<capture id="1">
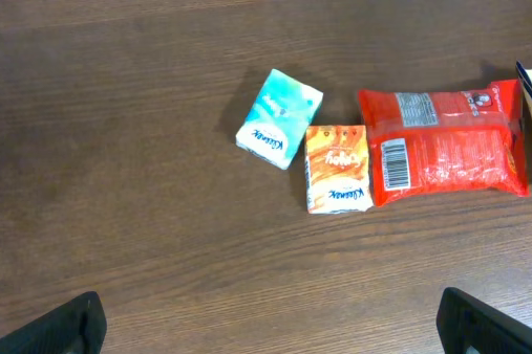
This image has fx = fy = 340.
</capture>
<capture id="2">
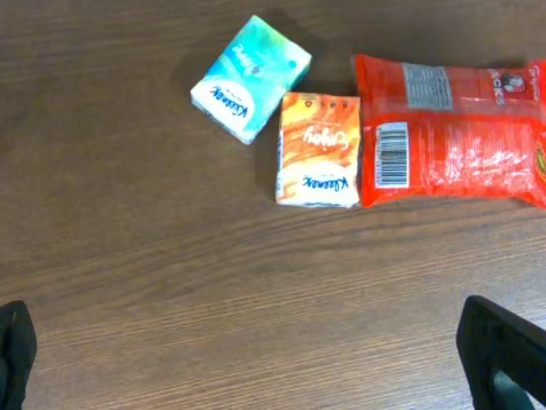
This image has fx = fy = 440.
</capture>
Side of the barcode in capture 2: right.
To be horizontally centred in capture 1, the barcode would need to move left.
